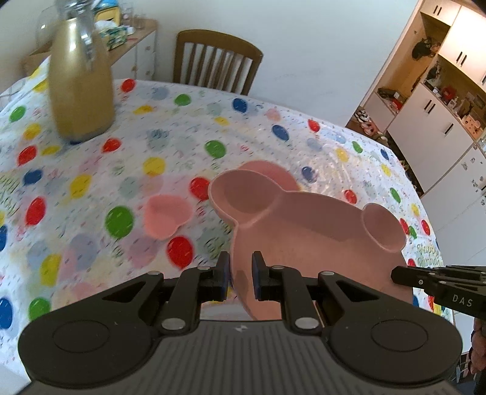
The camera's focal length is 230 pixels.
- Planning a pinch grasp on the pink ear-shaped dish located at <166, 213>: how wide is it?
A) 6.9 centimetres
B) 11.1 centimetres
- A) 6.9 centimetres
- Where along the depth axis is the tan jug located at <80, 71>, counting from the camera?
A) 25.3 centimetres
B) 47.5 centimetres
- A) 25.3 centimetres
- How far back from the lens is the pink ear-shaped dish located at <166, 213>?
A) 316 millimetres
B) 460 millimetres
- A) 316 millimetres
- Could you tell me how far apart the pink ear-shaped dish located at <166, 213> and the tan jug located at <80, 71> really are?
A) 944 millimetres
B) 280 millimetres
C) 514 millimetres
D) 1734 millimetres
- B) 280 millimetres
